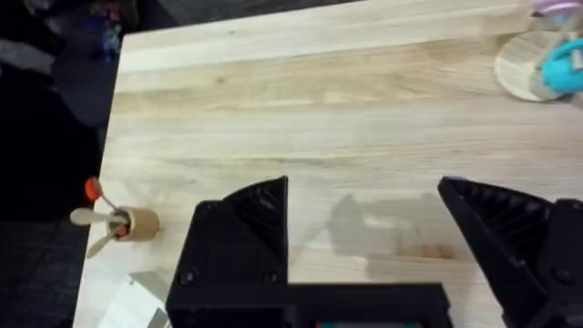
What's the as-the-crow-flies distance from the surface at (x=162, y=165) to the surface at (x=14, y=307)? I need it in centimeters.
190 centimeters
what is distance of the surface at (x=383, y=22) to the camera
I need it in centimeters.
53 centimeters
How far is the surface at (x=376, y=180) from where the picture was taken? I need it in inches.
19 inches
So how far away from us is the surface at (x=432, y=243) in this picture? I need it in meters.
0.45 meters
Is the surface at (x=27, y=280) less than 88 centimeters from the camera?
no
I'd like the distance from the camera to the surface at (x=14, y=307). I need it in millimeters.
1800 millimeters
